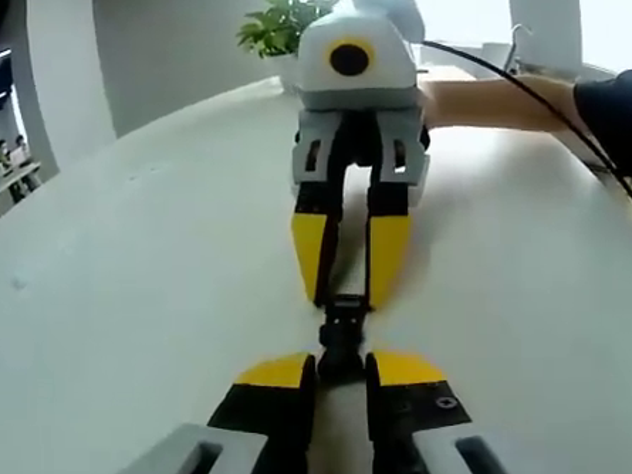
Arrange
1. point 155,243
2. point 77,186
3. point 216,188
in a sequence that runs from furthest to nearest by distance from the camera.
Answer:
point 77,186
point 216,188
point 155,243

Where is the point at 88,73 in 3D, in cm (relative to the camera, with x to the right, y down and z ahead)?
(-207.1, -140.3, 183.6)

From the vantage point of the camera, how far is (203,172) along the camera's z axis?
1.209ft

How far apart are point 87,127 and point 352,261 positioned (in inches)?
112.48

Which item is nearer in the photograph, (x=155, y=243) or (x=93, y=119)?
(x=155, y=243)

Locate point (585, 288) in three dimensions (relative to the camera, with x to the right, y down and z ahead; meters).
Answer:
(0.170, 0.037, 0.134)

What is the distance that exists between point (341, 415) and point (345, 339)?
0.037 meters

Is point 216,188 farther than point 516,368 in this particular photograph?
Yes

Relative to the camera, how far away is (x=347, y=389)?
4.87 inches

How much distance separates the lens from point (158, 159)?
45.6 cm

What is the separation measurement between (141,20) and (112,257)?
113.84 inches

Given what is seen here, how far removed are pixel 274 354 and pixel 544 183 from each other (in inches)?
11.55

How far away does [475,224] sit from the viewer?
0.207 metres

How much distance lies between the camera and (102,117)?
7.050 ft

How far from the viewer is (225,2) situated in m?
1.937

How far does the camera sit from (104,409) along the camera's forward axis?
0.375ft

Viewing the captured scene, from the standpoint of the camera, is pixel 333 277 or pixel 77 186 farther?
pixel 77 186

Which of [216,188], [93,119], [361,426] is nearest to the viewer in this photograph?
[361,426]

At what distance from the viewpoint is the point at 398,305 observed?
0.522ft

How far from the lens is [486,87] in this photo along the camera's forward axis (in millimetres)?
248

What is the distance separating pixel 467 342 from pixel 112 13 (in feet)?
10.716

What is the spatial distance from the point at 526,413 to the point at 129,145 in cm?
82.4

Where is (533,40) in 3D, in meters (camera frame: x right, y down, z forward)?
(1.691, -1.509, 1.526)
